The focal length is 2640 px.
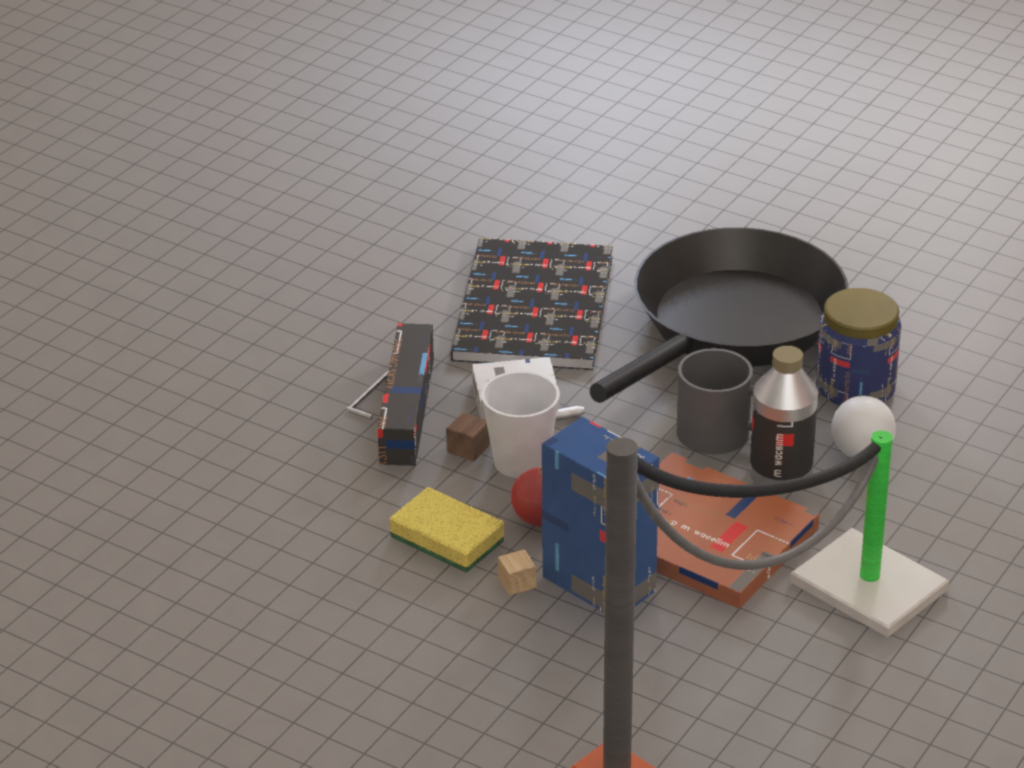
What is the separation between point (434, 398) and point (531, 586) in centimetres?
33.8

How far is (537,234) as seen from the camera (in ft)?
10.284

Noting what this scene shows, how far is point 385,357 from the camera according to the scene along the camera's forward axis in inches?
115.48

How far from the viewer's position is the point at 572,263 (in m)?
3.056

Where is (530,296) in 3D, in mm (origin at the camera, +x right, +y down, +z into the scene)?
(21, -99, 3002)

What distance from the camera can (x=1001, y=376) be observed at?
9.483 feet

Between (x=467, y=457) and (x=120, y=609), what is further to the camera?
(x=467, y=457)

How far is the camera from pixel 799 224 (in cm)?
314.6

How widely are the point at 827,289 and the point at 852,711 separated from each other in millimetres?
675

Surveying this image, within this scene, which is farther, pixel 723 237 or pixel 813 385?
pixel 723 237

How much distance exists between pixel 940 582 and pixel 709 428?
1.029 ft

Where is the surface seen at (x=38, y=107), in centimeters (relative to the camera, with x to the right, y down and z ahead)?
(-60.8, -35.5, 339.3)

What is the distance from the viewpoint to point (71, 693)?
2.494m

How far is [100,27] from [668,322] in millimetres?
1026

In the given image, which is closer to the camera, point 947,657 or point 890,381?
point 947,657

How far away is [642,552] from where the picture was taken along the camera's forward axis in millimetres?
2553

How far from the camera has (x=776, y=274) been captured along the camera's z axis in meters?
3.049
